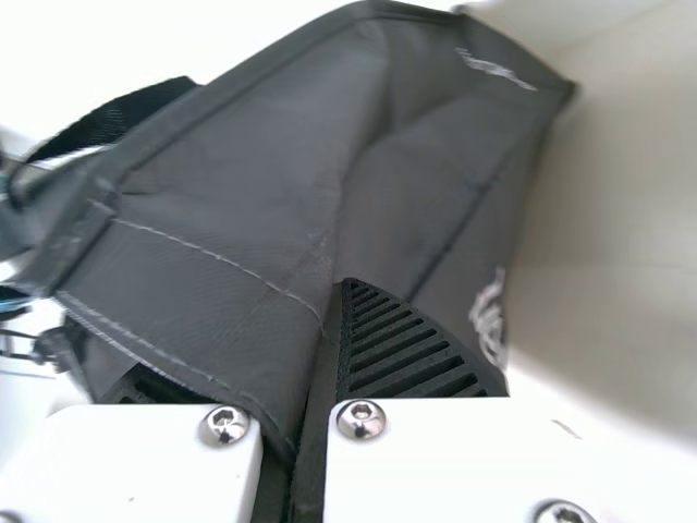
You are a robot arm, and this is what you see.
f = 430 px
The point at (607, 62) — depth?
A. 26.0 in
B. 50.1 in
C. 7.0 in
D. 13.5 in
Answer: D.
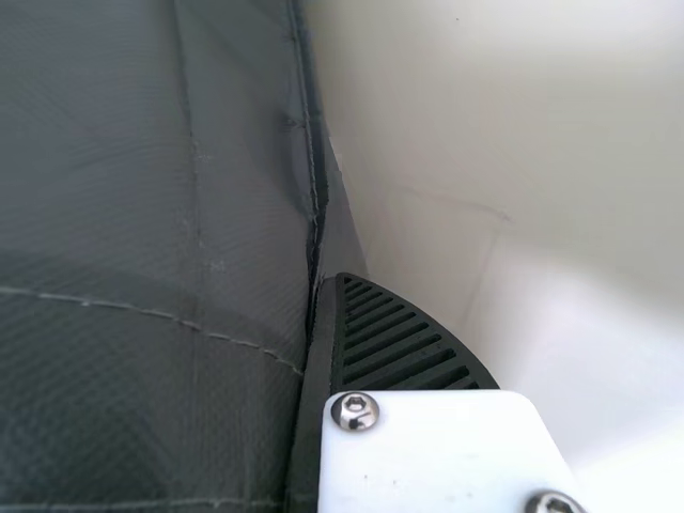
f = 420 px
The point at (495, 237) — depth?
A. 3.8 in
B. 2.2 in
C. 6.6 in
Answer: C.
